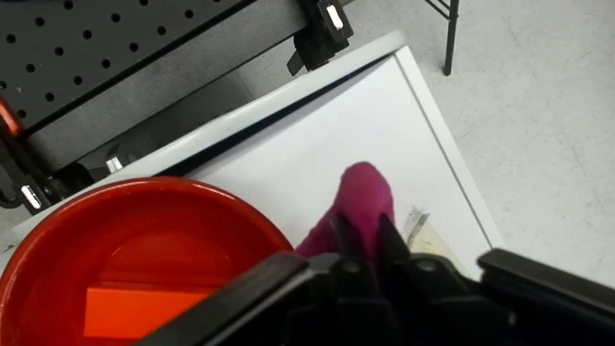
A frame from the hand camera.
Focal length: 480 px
1. When you look at this picture and think about how far things are from the camera, which would you say is nearer, the surface at (x=199, y=19) or the surface at (x=173, y=228)? Answer in a sentence.
Of the surface at (x=199, y=19) and the surface at (x=173, y=228), the one in front from the camera's view is the surface at (x=173, y=228).
2. Measure the straight-line distance from the surface at (x=173, y=228) to the surface at (x=503, y=36). Answer in a sentence.
As the crow flies, the surface at (x=173, y=228) to the surface at (x=503, y=36) is 1150mm.
3. How far is the surface at (x=479, y=217) from me, looking through this camera? Answer in a sentence.
The z-distance from the camera to the surface at (x=479, y=217) is 307mm.
